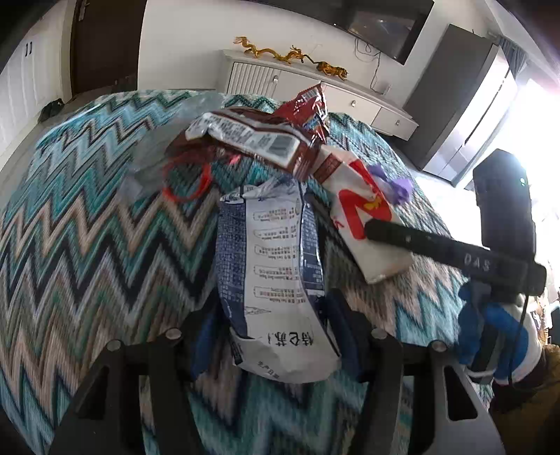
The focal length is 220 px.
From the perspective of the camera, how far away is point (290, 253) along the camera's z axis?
0.345 feet

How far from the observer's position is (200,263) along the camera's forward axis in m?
0.133

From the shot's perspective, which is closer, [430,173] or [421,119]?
[421,119]

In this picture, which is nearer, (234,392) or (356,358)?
(356,358)

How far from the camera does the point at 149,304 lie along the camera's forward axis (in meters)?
0.107

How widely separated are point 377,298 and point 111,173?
0.259m

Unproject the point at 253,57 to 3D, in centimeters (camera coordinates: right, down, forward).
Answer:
(-14.3, -106.9, 95.1)

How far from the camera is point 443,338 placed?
0.151 m

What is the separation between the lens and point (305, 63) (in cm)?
116.6

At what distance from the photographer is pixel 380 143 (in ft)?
1.215

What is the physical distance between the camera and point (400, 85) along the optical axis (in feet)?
4.814

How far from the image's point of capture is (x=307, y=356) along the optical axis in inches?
3.48

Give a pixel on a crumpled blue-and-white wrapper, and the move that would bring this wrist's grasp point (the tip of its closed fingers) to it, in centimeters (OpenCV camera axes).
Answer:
[276,280], offset (0.0, -1.3, -2.8)

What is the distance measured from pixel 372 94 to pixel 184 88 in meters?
1.476

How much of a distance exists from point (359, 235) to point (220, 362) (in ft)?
0.466

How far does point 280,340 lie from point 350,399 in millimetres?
78

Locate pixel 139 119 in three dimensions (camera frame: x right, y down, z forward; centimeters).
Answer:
(-17.6, -14.8, 20.4)

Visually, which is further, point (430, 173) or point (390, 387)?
point (430, 173)
